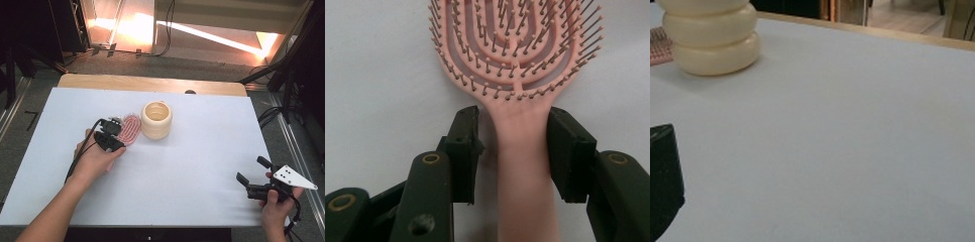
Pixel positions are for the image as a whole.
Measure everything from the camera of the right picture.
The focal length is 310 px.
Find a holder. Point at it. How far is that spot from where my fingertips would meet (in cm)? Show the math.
Where the fingertips would meet: pixel (835, 158), depth ≈ 11.2 cm
Holder: pixel (706, 24), depth ≈ 30.5 cm
Ahead = object depth - fingertip depth = 30.5 - 11.2 = 19.3 cm
Right of the fingertips ≈ -11.3 cm
Down from the fingertips ≈ -12.1 cm
Straight-line distance = sqrt(ahead^2 + right^2 + down^2) = sqrt(19.3^2 + (-11.3)^2 + (-12.1)^2) = 25.4 cm
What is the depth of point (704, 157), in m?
0.227
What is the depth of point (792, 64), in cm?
36.5
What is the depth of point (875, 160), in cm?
21.5
